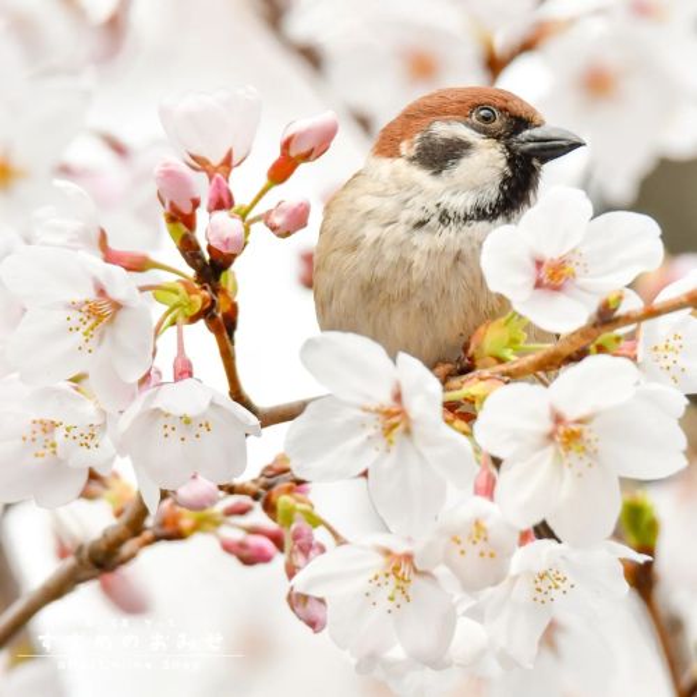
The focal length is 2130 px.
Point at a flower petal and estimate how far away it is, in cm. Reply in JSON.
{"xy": [351, 367], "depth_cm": 31.0}
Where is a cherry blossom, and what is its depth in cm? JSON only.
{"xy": [580, 445], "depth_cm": 31.1}
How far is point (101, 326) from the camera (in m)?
0.324
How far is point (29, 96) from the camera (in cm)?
44.8
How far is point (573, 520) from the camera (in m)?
0.310
